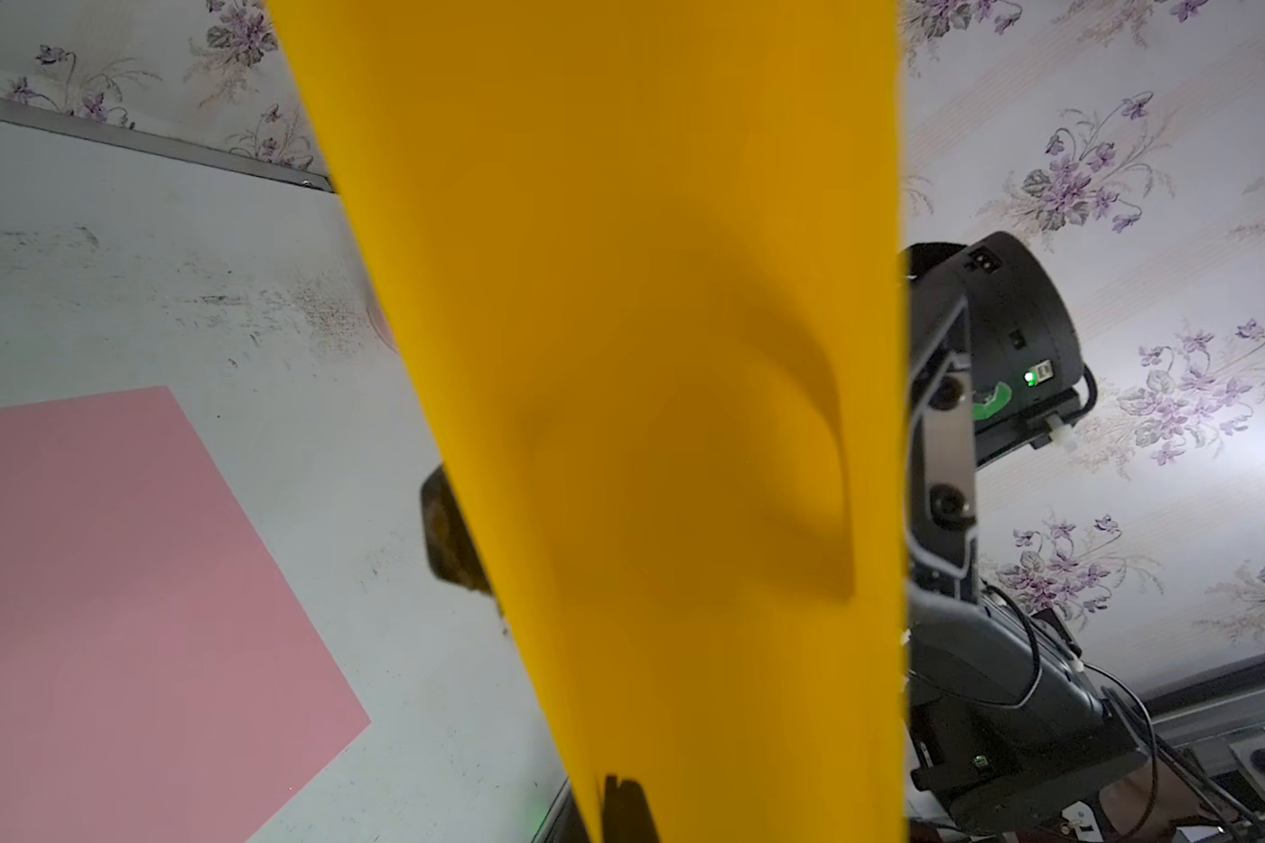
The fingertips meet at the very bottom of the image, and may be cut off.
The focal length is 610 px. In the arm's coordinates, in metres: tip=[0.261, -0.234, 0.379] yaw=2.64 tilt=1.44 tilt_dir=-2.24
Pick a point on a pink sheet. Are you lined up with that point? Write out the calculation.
Pink sheet: at (33, 550)
Spot straight below the gripper: below the image
Offset right in the image ~ -0.088 m
Offset up in the image ~ 0.211 m
Image right, in the arm's axes = (cos(yaw), sin(yaw)) = (cos(2.64), sin(2.64)) = (-0.877, 0.481)
Image up, in the arm's axes = (-sin(yaw), cos(yaw)) = (-0.481, -0.877)
Move = offset right * image right + offset up * image up = -0.088 * (-0.877, 0.481) + 0.211 * (-0.481, -0.877) = (-0.024, -0.227) m
Goal = tip + move = (0.261, -0.234) + (-0.024, -0.227) = (0.237, -0.461) m
Length of the move = sqrt((-0.024)**2 + (-0.227)**2) = 0.228 m
Lined up (within 0.02 m)? 0.228 >= 0.02, so no
